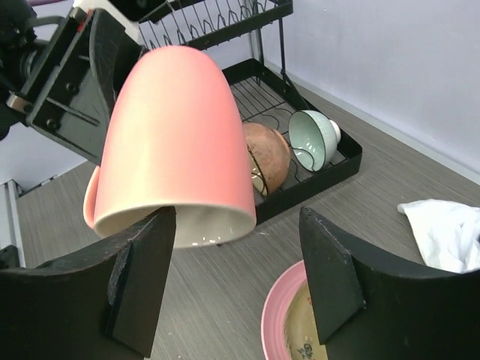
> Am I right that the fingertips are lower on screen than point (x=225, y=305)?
No
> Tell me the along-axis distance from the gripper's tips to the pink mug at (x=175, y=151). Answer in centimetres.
1.2
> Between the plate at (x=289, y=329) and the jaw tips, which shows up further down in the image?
The plate at (x=289, y=329)
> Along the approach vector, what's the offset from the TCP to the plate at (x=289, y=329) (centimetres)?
1.0
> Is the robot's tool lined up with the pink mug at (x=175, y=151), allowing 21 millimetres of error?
No
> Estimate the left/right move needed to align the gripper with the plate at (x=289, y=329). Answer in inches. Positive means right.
2.5
